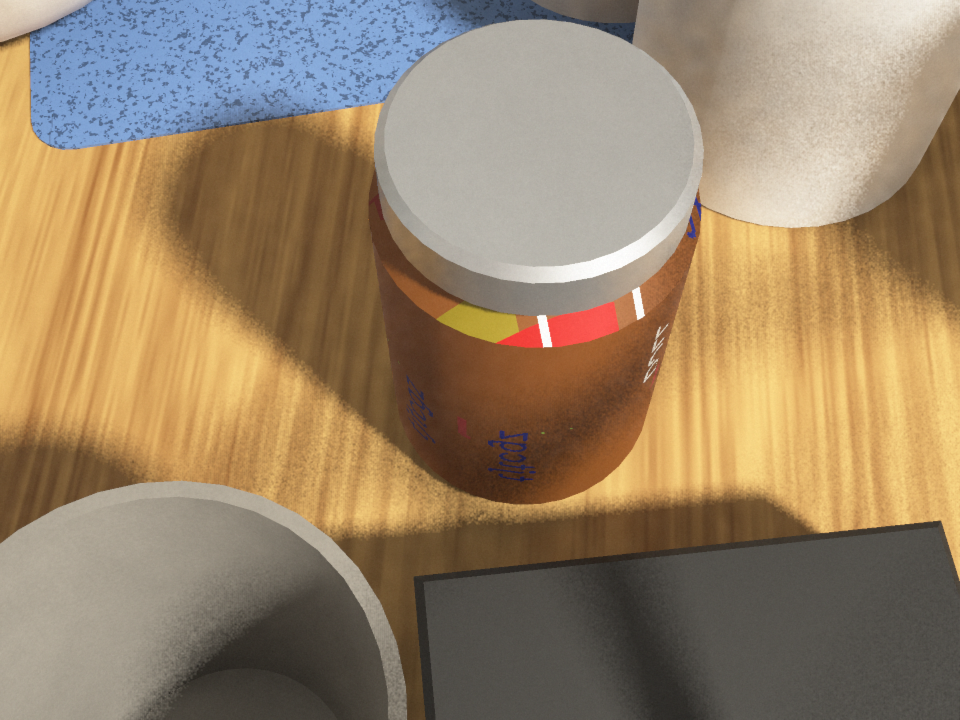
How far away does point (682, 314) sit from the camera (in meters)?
0.312

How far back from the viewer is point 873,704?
0.730 ft

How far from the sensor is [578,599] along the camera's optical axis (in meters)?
0.232

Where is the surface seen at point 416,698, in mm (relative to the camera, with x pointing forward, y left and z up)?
(265, 14, -77)

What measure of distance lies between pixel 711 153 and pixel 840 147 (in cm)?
3.3

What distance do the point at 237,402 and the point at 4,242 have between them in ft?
0.280

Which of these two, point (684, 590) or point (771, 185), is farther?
point (771, 185)

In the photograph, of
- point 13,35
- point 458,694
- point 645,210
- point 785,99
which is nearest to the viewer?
point 645,210

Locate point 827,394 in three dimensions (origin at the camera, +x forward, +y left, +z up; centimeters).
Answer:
(30.1, -9.0, -0.9)

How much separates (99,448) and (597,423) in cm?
13.0

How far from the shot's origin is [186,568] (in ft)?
0.738

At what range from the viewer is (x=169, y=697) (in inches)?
10.30

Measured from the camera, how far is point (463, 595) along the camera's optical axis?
23.3 centimetres

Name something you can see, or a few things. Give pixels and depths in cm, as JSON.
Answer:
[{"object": "jar", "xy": [532, 251], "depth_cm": 19.6}]

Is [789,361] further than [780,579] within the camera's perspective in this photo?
Yes

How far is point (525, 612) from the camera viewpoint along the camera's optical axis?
0.758 feet

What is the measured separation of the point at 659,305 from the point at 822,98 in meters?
0.094

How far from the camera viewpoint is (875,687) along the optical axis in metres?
0.224
